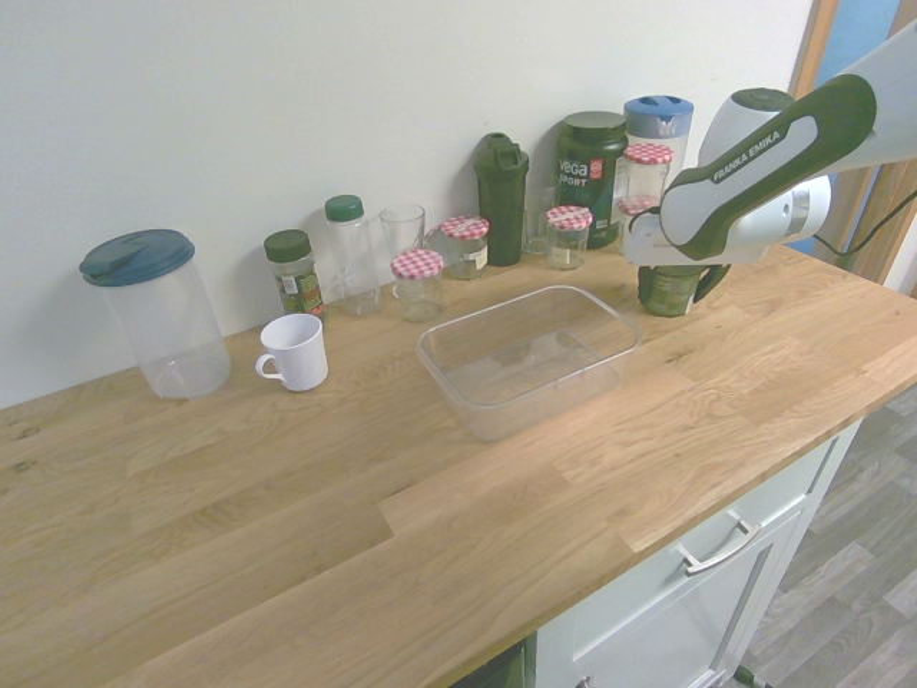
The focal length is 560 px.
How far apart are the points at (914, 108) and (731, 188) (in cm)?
15.1
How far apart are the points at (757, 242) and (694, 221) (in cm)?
8.1
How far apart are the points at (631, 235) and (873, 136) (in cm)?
36.7
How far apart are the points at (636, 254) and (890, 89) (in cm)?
39.2
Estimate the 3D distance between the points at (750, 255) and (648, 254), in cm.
14.6
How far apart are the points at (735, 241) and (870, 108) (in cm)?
19.0
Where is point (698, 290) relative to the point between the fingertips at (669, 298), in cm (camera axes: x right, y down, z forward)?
4.1, -1.3, -1.2
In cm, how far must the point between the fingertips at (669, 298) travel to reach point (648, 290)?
5.8
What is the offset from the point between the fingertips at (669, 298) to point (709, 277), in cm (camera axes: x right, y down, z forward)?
4.1, -2.8, -5.2
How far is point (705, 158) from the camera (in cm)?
67.3
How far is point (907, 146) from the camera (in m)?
0.42
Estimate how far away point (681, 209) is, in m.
0.60
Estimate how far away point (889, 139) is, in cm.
42.2
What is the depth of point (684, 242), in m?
0.61
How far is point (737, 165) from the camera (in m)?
0.52
